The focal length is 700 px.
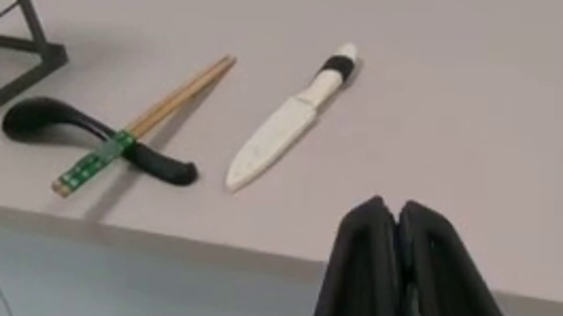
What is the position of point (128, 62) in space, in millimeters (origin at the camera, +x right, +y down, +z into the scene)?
(-131, -80, 621)

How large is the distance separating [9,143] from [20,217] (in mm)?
88

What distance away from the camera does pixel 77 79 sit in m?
0.60

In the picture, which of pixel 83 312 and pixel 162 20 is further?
pixel 162 20

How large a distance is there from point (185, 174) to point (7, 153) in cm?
14.0

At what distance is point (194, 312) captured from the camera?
18.13 inches

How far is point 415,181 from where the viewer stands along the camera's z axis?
0.44 meters

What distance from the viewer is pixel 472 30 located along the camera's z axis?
0.64 metres

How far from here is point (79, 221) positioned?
43.0 cm

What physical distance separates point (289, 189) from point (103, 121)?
0.17 meters

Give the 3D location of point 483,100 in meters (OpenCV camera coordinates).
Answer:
(0.155, -0.044, 0.527)

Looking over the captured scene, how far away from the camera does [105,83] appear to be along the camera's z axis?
1.927ft

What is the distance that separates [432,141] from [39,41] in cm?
34.4

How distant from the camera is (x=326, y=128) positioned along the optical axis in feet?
1.65

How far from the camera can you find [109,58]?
0.63 metres

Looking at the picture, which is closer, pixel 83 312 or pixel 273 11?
pixel 83 312

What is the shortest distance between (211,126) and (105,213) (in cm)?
11.6

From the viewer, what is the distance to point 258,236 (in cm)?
40.4

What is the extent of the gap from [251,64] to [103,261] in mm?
225

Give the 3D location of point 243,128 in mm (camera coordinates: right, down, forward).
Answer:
(-28, -20, 511)

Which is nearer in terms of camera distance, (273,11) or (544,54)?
(544,54)
